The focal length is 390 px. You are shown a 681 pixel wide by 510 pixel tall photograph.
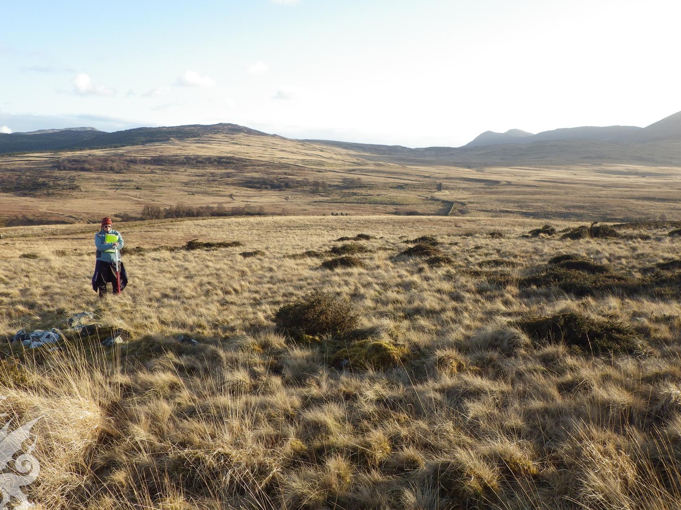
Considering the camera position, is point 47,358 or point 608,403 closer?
point 608,403

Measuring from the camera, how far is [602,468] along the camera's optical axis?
10.00 ft

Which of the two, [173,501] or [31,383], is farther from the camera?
[31,383]

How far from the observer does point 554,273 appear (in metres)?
11.6

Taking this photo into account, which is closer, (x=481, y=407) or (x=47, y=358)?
(x=481, y=407)

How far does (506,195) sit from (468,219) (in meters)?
37.1

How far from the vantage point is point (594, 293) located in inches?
372

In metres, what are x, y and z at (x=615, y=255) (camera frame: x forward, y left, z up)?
(16.24, -11.14, -0.02)

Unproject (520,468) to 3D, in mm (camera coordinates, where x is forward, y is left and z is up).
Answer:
(3258, -1475, -1760)

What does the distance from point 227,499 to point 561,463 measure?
275cm

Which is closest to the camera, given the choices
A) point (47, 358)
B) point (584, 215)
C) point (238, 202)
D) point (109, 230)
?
point (47, 358)

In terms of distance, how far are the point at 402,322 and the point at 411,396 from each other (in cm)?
330

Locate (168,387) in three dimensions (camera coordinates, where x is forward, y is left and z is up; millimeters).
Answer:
(4894, 2179, -1677)

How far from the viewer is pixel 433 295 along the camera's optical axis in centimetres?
1009

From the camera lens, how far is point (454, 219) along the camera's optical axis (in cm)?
4674

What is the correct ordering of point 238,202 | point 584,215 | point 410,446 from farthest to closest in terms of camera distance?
point 238,202 > point 584,215 > point 410,446

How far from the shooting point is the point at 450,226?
39632mm

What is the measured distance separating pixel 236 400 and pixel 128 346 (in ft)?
10.8

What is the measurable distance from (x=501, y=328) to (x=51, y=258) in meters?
20.4

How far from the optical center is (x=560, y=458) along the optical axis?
3371 millimetres

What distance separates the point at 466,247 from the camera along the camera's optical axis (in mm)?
21379

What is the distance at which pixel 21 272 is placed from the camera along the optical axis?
14865 mm

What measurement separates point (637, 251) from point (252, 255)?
56.6 feet
